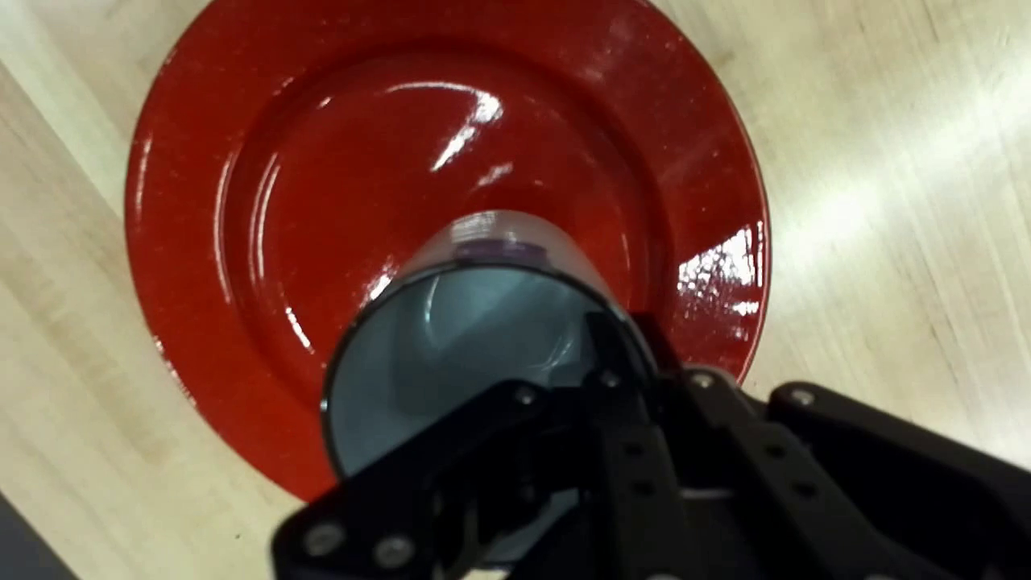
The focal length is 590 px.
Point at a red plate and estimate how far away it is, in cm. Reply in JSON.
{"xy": [352, 119], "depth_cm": 23.9}
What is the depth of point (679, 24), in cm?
22.2
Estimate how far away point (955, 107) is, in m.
0.219
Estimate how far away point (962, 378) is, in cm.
25.3
